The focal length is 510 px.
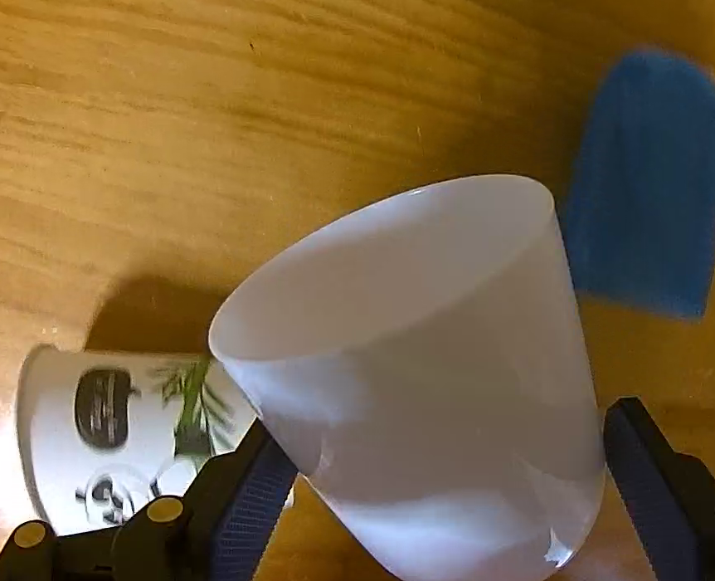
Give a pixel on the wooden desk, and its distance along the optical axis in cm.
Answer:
(75, 67), 17.2 cm

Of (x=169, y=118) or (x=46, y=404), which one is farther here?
(x=169, y=118)

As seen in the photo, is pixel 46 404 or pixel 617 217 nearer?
pixel 46 404

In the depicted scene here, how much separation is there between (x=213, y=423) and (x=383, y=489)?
0.249 ft

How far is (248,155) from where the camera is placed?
0.185m

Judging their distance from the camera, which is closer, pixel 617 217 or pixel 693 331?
pixel 617 217

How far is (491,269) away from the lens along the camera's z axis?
0.068m

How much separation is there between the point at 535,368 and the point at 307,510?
15.9cm

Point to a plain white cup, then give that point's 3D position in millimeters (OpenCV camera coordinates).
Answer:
(415, 381), at (8, 13, 70)

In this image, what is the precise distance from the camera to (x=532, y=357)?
7.5cm

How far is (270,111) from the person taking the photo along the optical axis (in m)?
0.185

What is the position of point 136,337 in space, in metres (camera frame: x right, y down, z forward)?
(-0.088, 0.019, 0.186)

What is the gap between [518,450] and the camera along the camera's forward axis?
0.079 meters

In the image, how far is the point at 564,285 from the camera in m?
0.080

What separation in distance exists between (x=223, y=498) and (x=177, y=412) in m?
0.067

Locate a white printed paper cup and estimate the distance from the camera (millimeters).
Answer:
(110,432), 131 millimeters

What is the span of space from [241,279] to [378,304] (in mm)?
125

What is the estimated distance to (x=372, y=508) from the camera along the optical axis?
0.286ft

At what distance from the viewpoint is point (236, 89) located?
182 millimetres

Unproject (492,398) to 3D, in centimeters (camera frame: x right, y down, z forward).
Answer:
(2.0, 1.7, 7.4)
